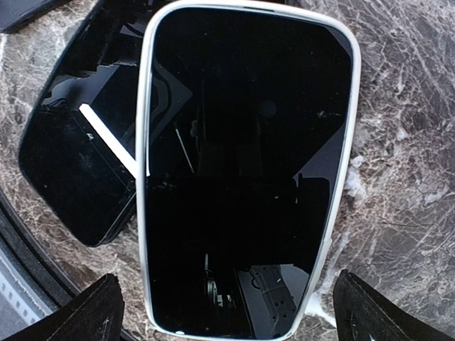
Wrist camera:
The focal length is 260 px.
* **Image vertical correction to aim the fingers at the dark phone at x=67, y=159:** Up.
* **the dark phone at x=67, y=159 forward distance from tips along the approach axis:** 0.032 meters.
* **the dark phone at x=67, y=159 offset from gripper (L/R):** 0.076 meters to the left.
